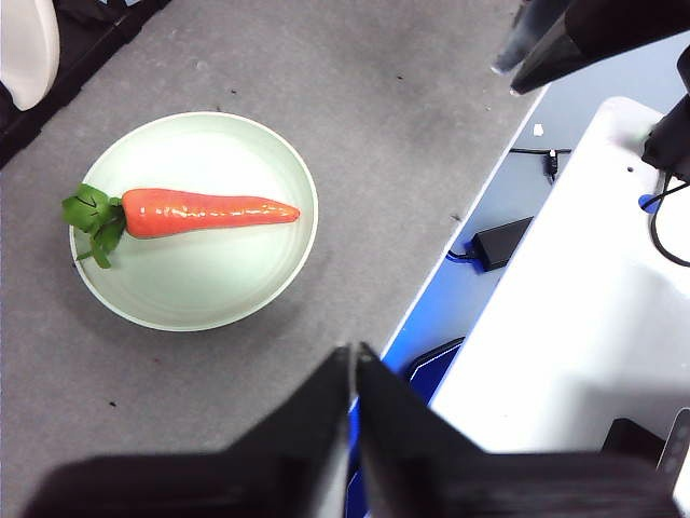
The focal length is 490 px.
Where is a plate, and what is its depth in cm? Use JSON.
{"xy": [199, 280], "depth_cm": 40.8}
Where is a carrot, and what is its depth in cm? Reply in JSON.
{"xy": [152, 213], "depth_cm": 38.3}
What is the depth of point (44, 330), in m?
0.388
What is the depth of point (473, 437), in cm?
36.2
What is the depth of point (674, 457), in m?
0.326
